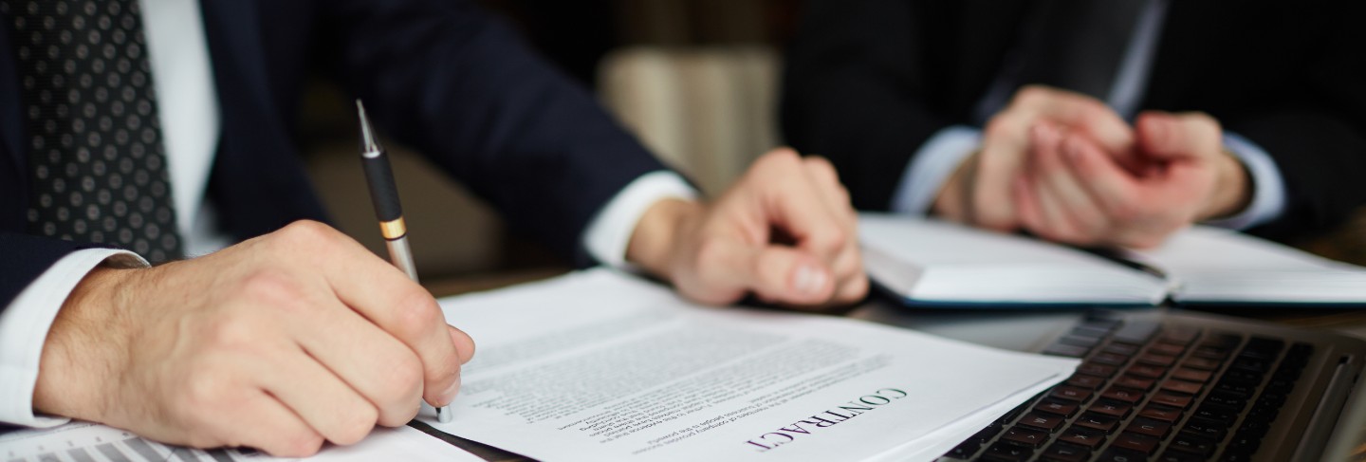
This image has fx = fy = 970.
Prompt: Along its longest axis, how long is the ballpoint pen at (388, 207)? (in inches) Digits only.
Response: 5.1

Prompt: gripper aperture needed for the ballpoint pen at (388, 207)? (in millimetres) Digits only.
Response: 10

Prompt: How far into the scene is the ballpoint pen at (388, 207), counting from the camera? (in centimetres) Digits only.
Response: 38.2

